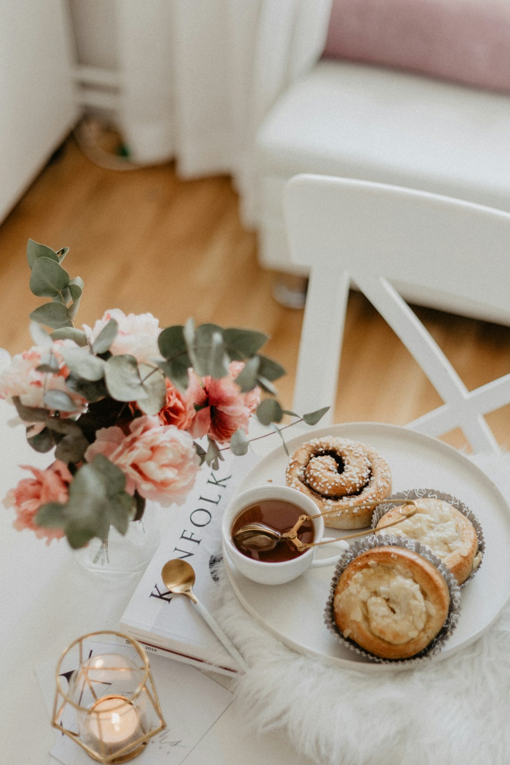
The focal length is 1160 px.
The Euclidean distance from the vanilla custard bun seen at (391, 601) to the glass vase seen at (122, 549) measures 26.9 cm.
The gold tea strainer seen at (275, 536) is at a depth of 101.9 cm.
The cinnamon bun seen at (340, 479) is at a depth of 108.5 cm.
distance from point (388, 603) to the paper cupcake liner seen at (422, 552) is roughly 5.6 cm
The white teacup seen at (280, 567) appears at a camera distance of 100.2 cm.
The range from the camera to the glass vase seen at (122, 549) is 109.4 cm.
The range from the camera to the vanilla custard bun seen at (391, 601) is 97.1 cm.
